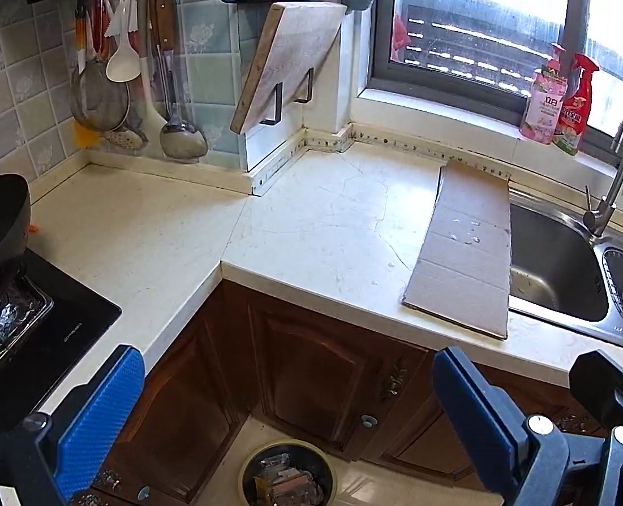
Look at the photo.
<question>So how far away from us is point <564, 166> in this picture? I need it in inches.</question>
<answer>28.0 in.</answer>
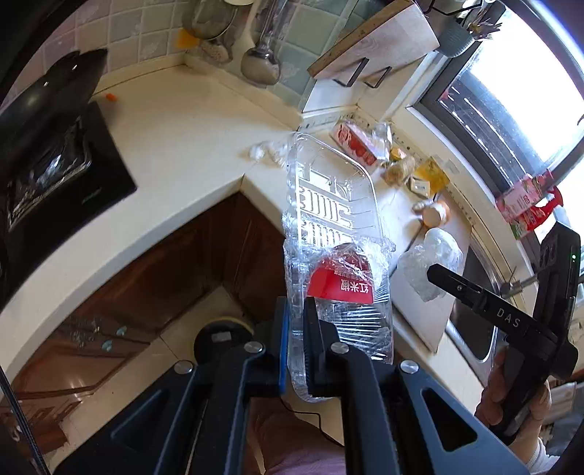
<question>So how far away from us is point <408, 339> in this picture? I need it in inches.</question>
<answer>11.9 in.</answer>
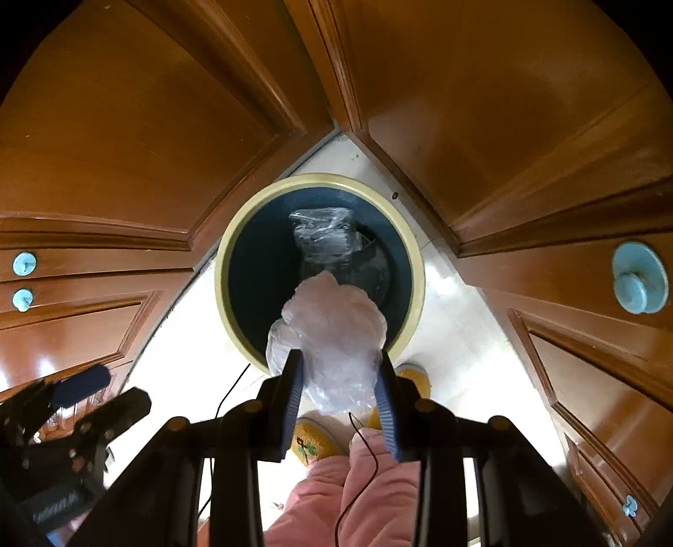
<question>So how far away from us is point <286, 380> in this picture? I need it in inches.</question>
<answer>3.6 in.</answer>
